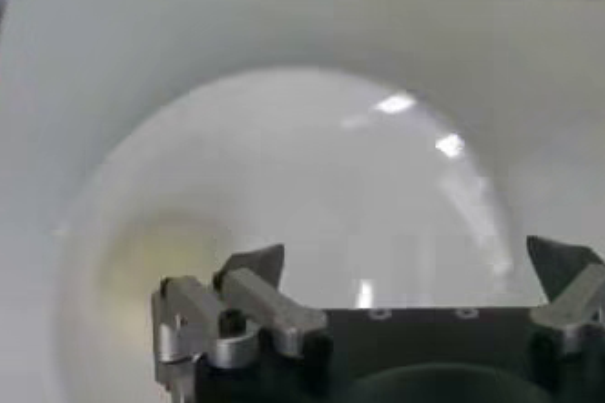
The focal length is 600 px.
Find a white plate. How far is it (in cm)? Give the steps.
Location: (301, 159)
Edge pixels: (57, 312), (470, 153)
Span in the image = sqrt((470 - 57)**2 + (312 - 153)**2) = 443 px
Physical span ~ 29.1 cm
Distance = focal length * physical span / span in the image = 600 * 29.1 / 443 = 39.4 cm
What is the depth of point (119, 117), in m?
0.400
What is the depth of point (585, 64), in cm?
47.7
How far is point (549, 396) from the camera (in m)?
0.138
